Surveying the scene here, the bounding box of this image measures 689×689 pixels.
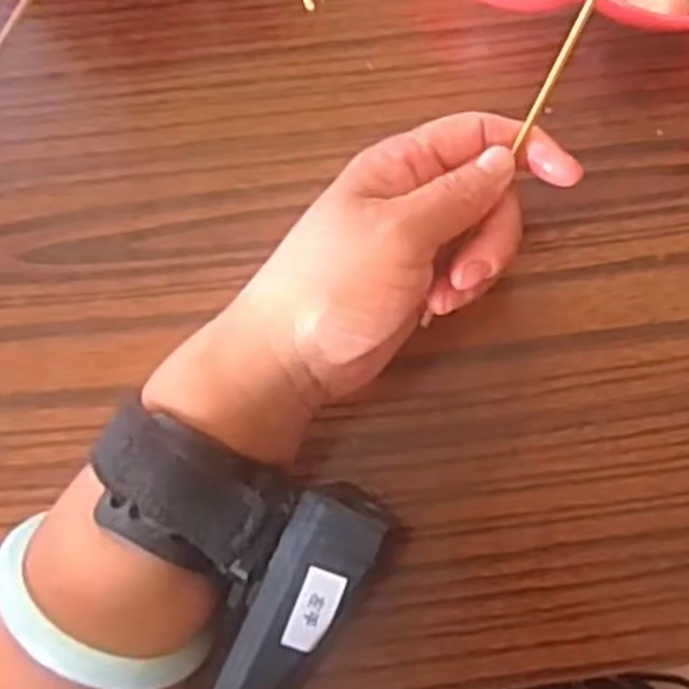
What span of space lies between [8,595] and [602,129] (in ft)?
0.861

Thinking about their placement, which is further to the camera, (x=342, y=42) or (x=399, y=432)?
(x=342, y=42)

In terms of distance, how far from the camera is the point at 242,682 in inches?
12.15

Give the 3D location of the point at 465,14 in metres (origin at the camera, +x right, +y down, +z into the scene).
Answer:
(0.052, -0.143, 0.384)

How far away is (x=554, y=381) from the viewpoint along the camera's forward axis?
13.70 inches

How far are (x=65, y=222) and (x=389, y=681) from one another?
0.690 ft

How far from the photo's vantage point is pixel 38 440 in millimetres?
370

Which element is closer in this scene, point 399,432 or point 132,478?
point 132,478

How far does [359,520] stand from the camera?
1.001 feet

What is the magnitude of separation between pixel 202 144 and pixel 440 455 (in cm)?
15.8

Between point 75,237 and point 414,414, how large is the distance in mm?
152

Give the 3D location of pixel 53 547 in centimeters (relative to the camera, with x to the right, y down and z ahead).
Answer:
(-8.4, 5.7, 30.4)

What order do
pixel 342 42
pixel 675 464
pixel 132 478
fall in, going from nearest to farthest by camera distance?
pixel 132 478 → pixel 675 464 → pixel 342 42

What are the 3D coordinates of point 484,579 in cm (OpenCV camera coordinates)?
(5.0, 8.0, 33.8)

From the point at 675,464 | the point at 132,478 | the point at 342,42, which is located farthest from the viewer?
the point at 342,42

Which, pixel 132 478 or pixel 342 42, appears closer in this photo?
pixel 132 478

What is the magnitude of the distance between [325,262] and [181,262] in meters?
0.102

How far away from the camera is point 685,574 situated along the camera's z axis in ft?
1.080

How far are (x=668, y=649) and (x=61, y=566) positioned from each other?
198 millimetres

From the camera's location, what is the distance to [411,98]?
1.239 feet

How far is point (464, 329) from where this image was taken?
357 mm

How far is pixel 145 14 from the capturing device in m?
0.404

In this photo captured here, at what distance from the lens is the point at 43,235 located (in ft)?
1.264
